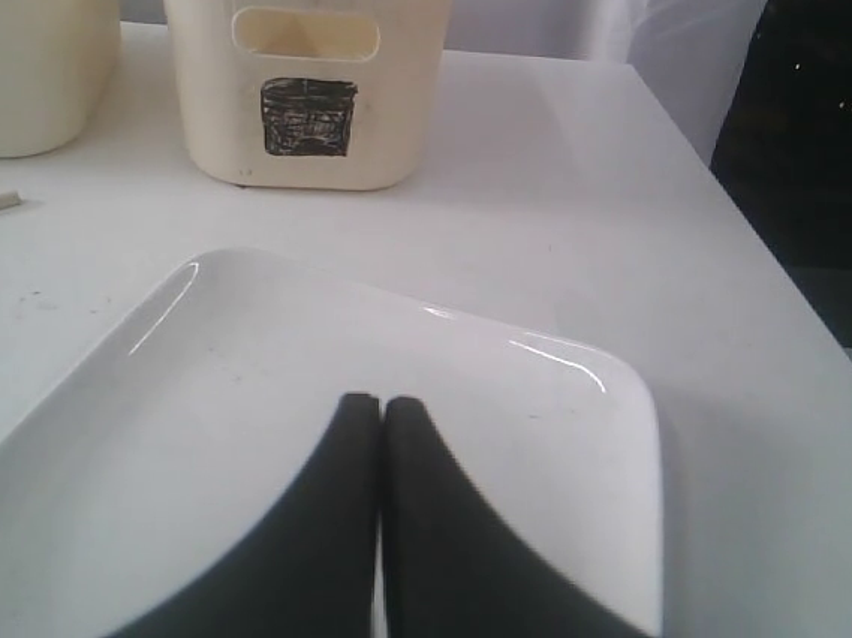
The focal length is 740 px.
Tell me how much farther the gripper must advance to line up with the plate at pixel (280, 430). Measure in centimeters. 17.3 centimeters ahead.
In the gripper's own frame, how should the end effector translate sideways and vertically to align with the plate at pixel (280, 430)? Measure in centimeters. It's 4.1 centimeters to the left and 11.5 centimeters down in the gripper's frame.
